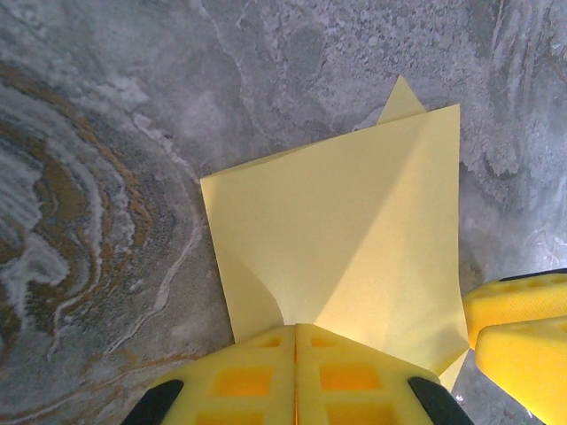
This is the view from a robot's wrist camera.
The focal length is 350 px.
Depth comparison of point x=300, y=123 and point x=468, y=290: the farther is point x=468, y=290.
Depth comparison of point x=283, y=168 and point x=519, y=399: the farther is point x=519, y=399.
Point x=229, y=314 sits eight centimetres from the camera.
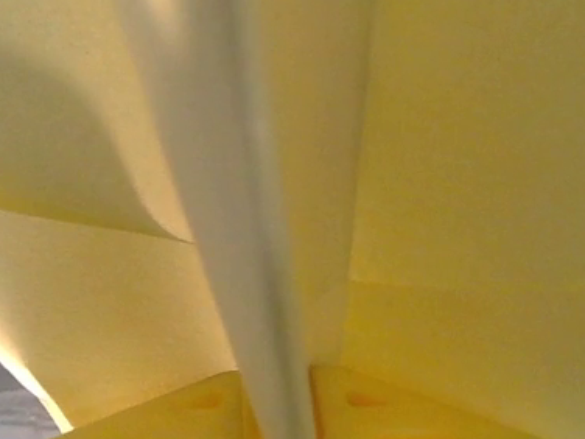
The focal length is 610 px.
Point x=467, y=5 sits eight centimetres from the camera.
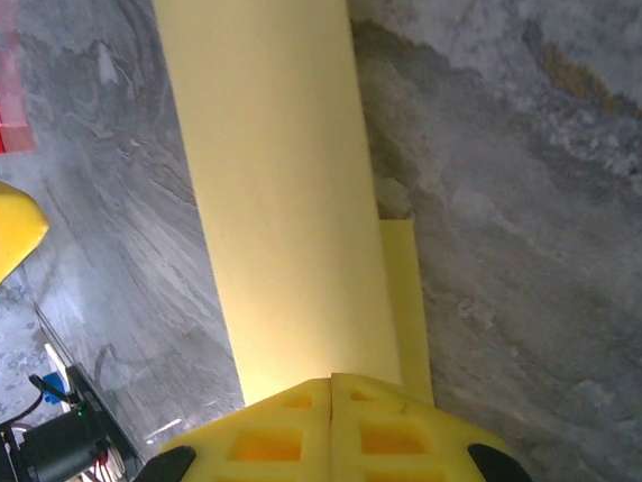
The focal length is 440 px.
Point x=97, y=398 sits forty-six centimetres from the camera.
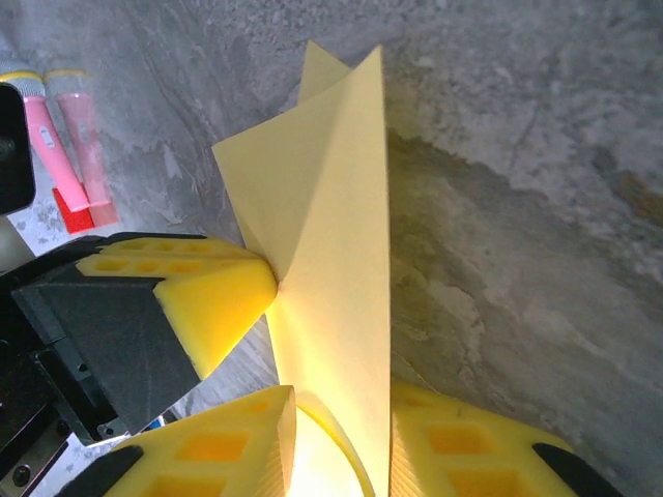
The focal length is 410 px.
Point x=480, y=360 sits eight centimetres from the camera.
